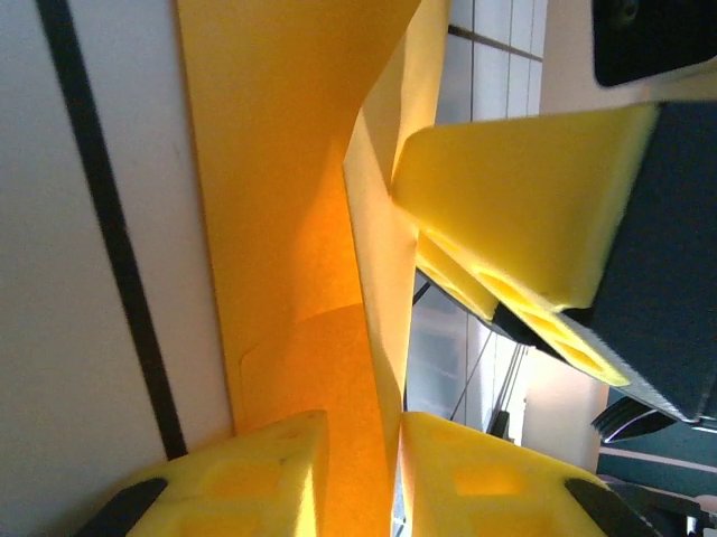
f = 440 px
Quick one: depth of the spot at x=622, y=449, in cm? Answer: Approximately 62.1 centimeters
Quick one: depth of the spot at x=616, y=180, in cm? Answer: Approximately 6.5 centimeters
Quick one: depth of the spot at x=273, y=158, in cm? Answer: Approximately 8.9 centimeters
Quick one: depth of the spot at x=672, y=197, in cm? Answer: Approximately 6.8 centimeters
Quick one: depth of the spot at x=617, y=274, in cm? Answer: Approximately 6.8 centimeters
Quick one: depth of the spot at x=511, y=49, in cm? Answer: Approximately 29.8 centimeters
